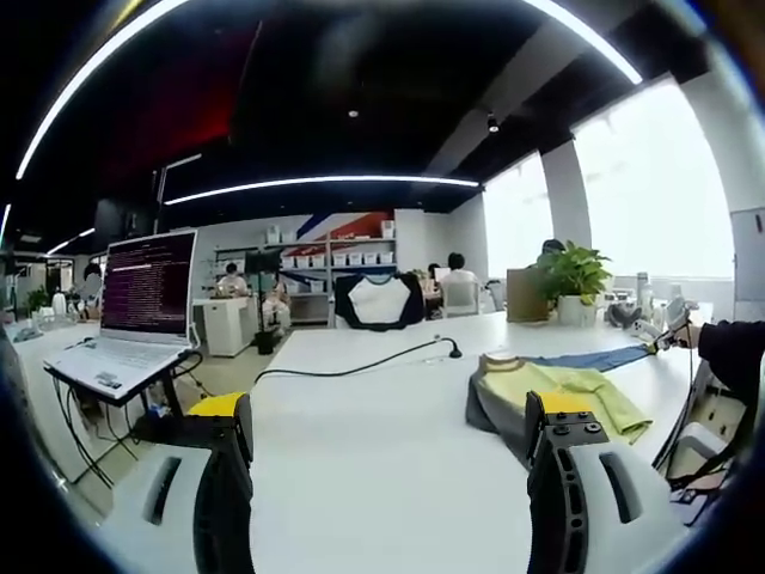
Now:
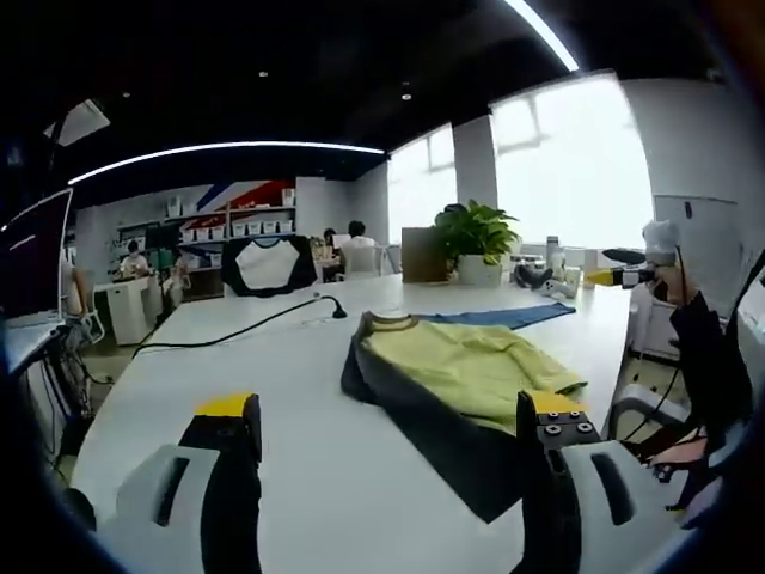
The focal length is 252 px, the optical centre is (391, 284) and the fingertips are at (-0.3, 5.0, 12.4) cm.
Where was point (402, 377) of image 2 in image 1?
[515, 412]
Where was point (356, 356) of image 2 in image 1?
[478, 394]
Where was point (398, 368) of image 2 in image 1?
[511, 405]
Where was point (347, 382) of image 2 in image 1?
[471, 415]
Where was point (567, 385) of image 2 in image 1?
[635, 422]
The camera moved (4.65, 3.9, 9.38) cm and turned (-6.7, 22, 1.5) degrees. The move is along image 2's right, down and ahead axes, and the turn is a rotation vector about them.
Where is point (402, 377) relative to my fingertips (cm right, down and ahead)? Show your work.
In image 1: (515, 412)
Lens distortion: too large to triangulate
Estimated depth ≈ 30.7 cm
Right of the camera ≈ 1.4 cm
Down from the camera ≈ 11.9 cm
Offset = (right, down, depth) − fingertips = (1.4, 11.9, 30.7) − (-0.3, 5.0, 12.4) = (1.7, 6.9, 18.3) cm
Between the fingers? no
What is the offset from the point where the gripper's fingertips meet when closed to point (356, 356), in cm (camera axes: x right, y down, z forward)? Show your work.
In image 1: (478, 394)
Lens distortion: too large to triangulate
Estimated depth ≈ 36.4 cm
Right of the camera ≈ -5.1 cm
Down from the camera ≈ 10.9 cm
Offset = (right, down, depth) − fingertips = (-5.1, 10.9, 36.4) − (-0.3, 5.0, 12.4) = (-4.8, 5.9, 24.0) cm
Between the fingers? no
